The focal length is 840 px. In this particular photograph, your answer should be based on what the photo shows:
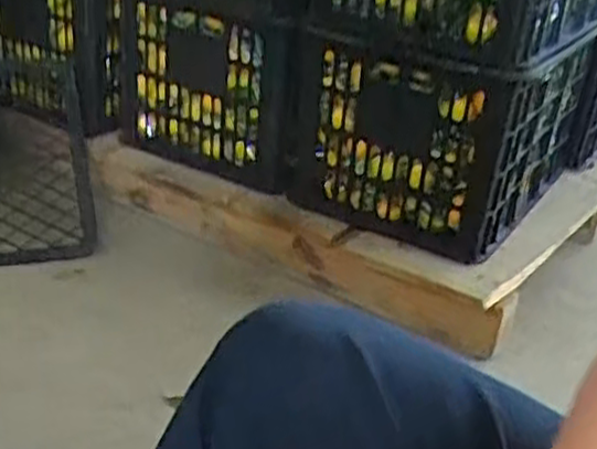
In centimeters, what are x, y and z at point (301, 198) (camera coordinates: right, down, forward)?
(0.6, -4.8, 152.6)

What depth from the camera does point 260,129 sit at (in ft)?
5.03

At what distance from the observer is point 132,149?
166.0 cm

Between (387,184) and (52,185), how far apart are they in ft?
1.98

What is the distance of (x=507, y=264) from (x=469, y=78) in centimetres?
29.8

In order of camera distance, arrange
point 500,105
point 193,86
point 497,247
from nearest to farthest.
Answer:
point 500,105
point 497,247
point 193,86

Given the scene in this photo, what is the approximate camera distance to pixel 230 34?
1.60 m

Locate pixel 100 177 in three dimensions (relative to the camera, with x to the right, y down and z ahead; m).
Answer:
(-0.374, -0.090, 1.601)

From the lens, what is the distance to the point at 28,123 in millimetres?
1654

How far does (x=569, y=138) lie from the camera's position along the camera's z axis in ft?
5.74

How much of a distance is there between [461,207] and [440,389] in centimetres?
86.5

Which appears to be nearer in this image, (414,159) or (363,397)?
(363,397)

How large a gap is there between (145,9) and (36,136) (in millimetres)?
351

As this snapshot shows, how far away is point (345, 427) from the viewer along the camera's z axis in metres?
0.50

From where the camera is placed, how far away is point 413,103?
1.32 m

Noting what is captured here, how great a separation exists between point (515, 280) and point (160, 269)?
0.59 m

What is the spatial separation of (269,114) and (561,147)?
619mm

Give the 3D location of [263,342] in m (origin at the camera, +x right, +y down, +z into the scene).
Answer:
(-0.022, 0.072, 0.515)

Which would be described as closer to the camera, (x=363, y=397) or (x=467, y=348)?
(x=363, y=397)

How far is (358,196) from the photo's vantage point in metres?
1.43

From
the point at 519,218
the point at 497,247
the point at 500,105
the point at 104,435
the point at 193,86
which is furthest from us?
the point at 193,86

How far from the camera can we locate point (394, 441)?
1.667 feet
